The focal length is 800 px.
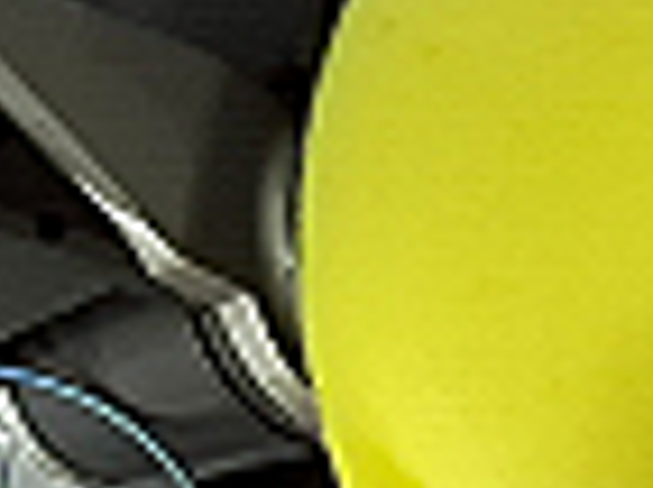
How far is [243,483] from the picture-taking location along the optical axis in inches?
15.40

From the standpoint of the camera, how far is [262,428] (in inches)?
10.99

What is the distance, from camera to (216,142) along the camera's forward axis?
0.251 metres

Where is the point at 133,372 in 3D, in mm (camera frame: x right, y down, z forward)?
(-65, 44, 289)

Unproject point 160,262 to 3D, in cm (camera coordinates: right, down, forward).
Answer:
(-4.6, 0.5, 23.9)

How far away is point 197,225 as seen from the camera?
24.1cm

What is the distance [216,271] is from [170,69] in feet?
0.209

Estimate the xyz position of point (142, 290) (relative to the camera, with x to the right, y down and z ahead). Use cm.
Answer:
(-5.4, 1.4, 25.3)

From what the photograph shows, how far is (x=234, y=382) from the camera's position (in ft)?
0.863

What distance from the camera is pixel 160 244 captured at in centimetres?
23.5

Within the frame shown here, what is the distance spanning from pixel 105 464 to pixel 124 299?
4.04 inches

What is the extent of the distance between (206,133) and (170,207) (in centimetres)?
2.7

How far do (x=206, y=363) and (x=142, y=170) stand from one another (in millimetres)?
65

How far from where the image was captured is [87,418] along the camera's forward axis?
0.324 metres

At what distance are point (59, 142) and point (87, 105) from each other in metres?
0.013

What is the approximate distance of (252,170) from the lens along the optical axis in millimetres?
253

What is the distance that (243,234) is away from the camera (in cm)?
24.6
